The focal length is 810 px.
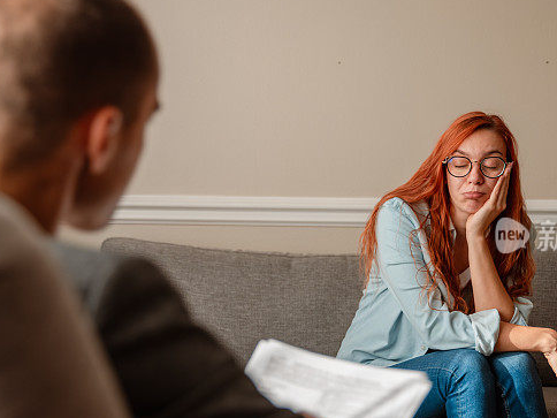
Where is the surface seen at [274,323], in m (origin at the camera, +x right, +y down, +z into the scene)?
(-0.01, 0.34, 2.43)

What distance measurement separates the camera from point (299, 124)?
9.76ft

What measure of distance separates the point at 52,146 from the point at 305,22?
244 cm

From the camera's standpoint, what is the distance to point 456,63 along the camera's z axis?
114 inches

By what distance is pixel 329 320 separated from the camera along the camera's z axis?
8.00 feet

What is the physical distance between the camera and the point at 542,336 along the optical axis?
1.90 meters

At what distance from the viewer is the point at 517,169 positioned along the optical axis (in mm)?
2259

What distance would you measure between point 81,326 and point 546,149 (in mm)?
2646

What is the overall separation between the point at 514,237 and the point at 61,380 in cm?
201

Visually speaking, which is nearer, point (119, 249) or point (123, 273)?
point (123, 273)

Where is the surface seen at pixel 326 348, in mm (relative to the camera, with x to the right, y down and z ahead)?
(145, 421, 2427)

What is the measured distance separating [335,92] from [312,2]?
1.12 feet

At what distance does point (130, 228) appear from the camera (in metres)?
3.06

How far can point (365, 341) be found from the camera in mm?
2172

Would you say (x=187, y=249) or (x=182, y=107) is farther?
(x=182, y=107)

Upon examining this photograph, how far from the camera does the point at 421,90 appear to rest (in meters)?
2.92

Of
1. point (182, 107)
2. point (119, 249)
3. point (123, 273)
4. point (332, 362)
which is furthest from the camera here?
point (182, 107)

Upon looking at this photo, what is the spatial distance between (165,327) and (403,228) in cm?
161

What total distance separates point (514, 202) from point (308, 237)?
35.0 inches

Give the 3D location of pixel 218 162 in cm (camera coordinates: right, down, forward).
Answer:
(-23, -17, 302)

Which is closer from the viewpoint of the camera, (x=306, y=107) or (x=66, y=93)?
(x=66, y=93)

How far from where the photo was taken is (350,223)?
295 centimetres

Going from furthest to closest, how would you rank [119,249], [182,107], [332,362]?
1. [182,107]
2. [119,249]
3. [332,362]
